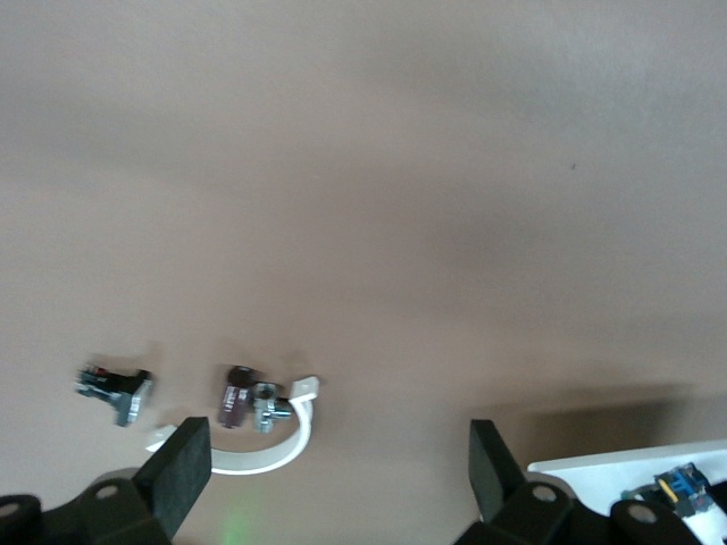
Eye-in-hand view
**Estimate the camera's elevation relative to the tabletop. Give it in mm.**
It's 336 mm up.

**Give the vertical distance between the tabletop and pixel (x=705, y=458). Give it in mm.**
It's 78 mm up.

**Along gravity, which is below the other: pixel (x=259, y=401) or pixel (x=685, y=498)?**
It's pixel (x=259, y=401).

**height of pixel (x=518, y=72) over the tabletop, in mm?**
Its height is 0 mm.

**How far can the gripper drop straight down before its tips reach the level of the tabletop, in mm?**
I'd estimate 228 mm.

